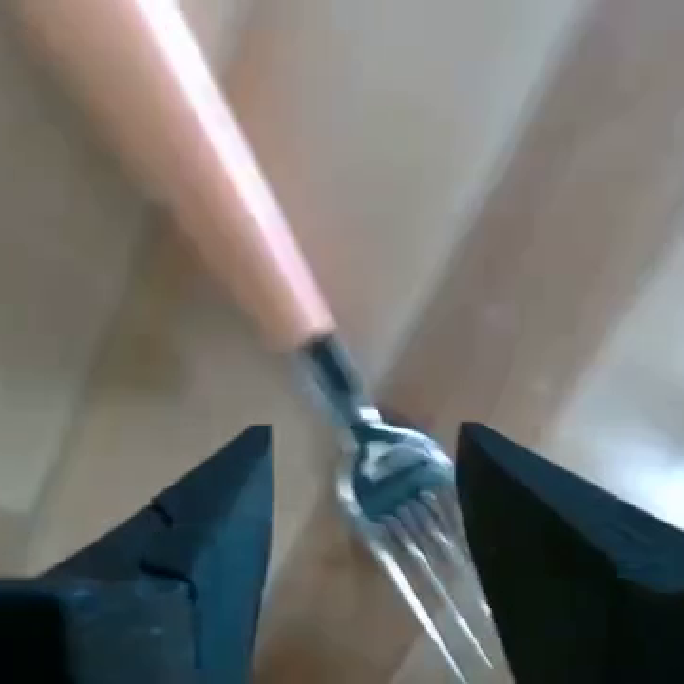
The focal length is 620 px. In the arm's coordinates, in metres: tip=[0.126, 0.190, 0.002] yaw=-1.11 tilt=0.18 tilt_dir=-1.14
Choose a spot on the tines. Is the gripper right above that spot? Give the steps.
Tines: at (401, 498)
Where the gripper would land: (351, 408)
Gap right in the picture ≈ 0.013 m
Gap up in the picture ≈ -0.024 m
Picture right, in the arm's axes = (cos(yaw), sin(yaw)) = (cos(-1.11), sin(-1.11)) = (0.445, -0.896)
Picture up, in the arm's axes = (-sin(yaw), cos(yaw)) = (0.896, 0.445)
Move = gap right · picture right + gap up · picture up = 0.013 · (0.445, -0.896) + (-0.024) · (0.896, 0.445) = (-0.016, -0.022) m
Target = tip + move = (0.126, 0.190) + (-0.016, -0.022) = (0.110, 0.168) m
Distance to move = √((-0.016)² + (-0.022)²) = 0.027 m
Lined up (within 0.02 m)? 0.027 ≥ 0.02, so no
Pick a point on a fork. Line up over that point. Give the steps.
Fork: at (263, 247)
Where the gripper would land: (351, 408)
Gap right in the picture ≈ -0.018 m
Gap up in the picture ≈ 0.034 m
Picture right, in the arm's axes = (cos(yaw), sin(yaw)) = (cos(-1.11), sin(-1.11)) = (0.445, -0.896)
Picture up, in the arm's axes = (-sin(yaw), cos(yaw)) = (0.896, 0.445)
Move = gap right · picture right + gap up · picture up = -0.018 · (0.445, -0.896) + 0.034 · (0.896, 0.445) = (0.022, 0.031) m
Target = tip + move = (0.126, 0.190) + (0.022, 0.031) = (0.148, 0.221) m
Distance to move = √(0.022² + 0.031²) = 0.038 m
Lined up before moving (within 0.02 m)? 0.038 ≥ 0.02, so no
